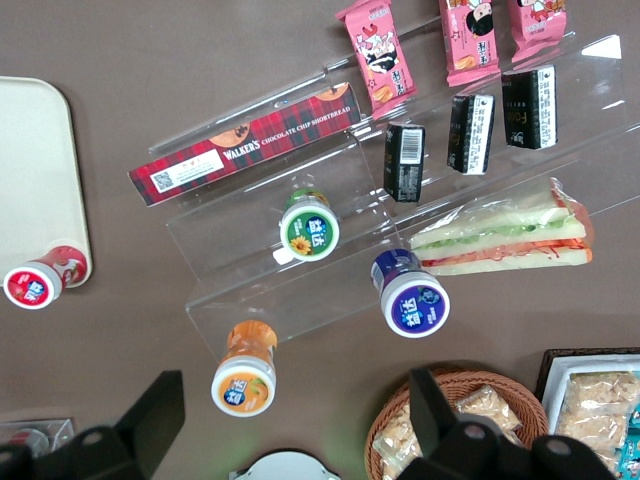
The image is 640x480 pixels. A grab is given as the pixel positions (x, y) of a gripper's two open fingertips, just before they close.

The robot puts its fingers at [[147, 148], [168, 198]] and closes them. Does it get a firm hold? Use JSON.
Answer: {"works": false, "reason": "off_balance"}

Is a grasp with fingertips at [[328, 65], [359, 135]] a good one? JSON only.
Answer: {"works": false, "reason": "off_balance"}

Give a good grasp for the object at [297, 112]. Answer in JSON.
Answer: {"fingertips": [[235, 115], [259, 171]]}

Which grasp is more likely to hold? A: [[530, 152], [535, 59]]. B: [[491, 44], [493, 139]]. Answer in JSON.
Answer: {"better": "A", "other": "misses"}

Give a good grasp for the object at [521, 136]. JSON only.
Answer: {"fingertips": [[521, 152], [533, 61]]}

